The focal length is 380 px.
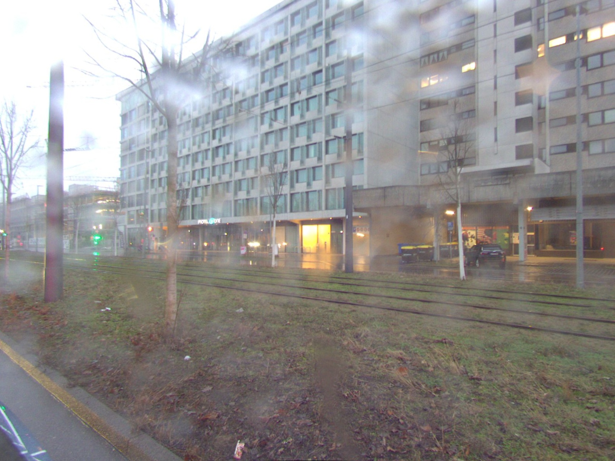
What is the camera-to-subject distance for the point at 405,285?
39.2ft

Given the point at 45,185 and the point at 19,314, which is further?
the point at 45,185

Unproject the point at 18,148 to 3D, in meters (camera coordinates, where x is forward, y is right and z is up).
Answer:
(12.22, -9.16, 2.54)

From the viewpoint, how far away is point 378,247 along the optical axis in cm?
4155

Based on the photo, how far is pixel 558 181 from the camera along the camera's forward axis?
2806cm

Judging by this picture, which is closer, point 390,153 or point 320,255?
point 390,153

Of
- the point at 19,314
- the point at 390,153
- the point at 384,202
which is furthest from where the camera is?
the point at 390,153

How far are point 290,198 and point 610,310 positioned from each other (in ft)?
138

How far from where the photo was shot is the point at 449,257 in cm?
3738

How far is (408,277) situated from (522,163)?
1059 inches

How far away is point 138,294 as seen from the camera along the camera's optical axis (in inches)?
407

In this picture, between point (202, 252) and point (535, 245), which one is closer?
point (535, 245)

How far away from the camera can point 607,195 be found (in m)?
30.8

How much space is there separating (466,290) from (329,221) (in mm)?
36354

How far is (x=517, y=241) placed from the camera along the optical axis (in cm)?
3696

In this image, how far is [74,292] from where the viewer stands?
11.0m

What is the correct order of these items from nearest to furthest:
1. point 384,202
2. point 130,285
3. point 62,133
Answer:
point 62,133 < point 130,285 < point 384,202

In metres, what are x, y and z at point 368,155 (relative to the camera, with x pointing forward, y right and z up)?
(40.88, 6.53, 7.85)

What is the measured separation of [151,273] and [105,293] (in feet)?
21.4

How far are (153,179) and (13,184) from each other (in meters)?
64.4

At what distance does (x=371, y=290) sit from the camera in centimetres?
1066

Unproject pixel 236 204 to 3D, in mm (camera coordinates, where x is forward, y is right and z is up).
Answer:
(56314, -10459, 3761)

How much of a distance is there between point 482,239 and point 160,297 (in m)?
35.7
